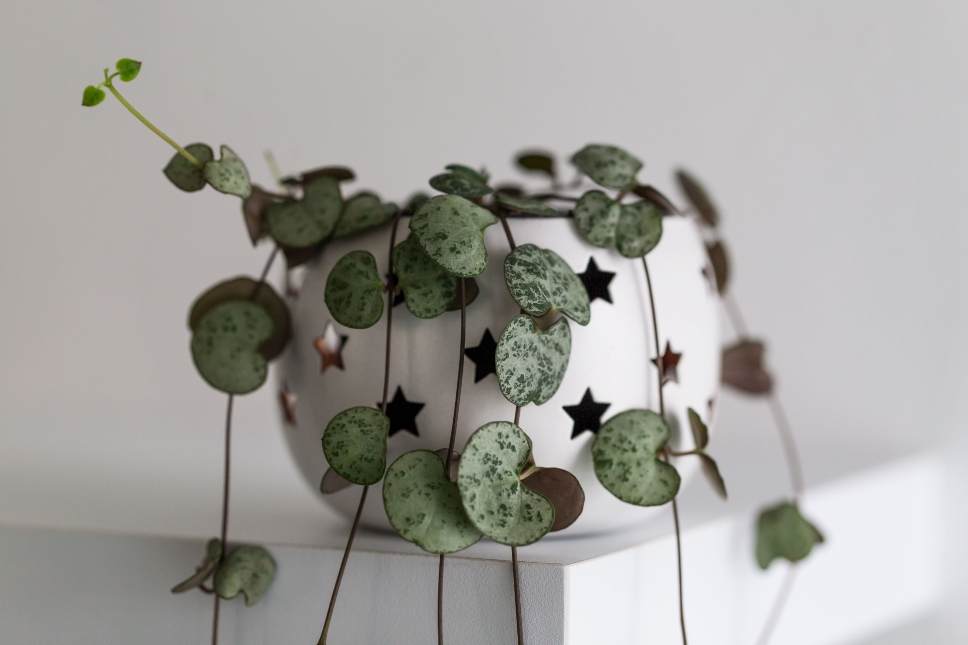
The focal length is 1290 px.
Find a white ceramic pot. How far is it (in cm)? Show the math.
Pixel: (483, 402)
Edges: (289, 387), (715, 337)
Size in the image = √((715 − 289)² + (387 − 337)²) = 429 px
Physical size ≈ 9.1 cm
Distance = focal length × physical size ÷ size in the image = 1290 × 9.1 ÷ 429 = 27.4 cm
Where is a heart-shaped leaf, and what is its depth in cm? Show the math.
Pixel: (501, 486)
Edges: (481, 426), (522, 545)
Size in the image = √((522 − 481)² + (545 − 426)²) = 126 px
Physical size ≈ 2.4 cm
Distance = focal length × physical size ÷ size in the image = 1290 × 2.4 ÷ 126 = 24.6 cm
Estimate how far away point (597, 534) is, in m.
0.293
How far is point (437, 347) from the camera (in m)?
0.263
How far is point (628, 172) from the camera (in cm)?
28.7
